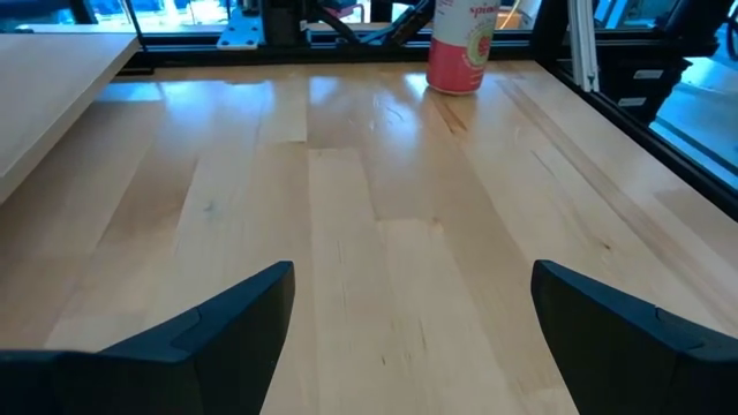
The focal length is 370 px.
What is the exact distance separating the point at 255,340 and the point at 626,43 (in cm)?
66.5

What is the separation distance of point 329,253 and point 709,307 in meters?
0.240

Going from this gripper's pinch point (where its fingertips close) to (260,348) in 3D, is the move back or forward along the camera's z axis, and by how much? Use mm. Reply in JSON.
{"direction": "back", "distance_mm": 27}

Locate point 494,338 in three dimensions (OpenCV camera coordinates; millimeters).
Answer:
(68, 70, 207)

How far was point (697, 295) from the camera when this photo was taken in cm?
23.4

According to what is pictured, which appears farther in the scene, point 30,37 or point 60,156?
point 30,37

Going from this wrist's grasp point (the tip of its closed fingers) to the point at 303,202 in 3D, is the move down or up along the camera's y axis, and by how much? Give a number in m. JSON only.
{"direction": "up", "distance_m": 0.026}

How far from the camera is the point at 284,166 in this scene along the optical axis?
0.316 meters

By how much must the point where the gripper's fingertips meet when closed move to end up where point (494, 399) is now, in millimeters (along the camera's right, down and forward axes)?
(50, 73, 73)

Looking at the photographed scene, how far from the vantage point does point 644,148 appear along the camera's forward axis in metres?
0.373

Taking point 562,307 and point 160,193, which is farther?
point 160,193

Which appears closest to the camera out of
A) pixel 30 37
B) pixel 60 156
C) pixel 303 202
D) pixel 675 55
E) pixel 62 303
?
pixel 62 303

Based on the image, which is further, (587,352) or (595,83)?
(595,83)

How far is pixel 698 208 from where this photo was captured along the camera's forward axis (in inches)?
11.76

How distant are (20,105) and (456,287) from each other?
13.87 inches

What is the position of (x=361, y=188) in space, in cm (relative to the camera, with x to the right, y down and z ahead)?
(-0.9, -1.9, 29.9)

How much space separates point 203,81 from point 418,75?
0.848 ft

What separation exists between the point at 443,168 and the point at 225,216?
0.594 ft

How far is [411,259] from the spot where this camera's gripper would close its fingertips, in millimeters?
138

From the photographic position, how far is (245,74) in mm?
454

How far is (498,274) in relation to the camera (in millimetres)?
240

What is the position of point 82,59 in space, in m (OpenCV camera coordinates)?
(-0.280, -0.148, 0.357)

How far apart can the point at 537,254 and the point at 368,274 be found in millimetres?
118

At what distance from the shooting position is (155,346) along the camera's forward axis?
5.9cm

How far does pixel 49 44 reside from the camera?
0.382 meters

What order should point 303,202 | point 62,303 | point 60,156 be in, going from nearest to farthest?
1. point 62,303
2. point 303,202
3. point 60,156

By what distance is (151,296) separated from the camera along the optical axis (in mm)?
217
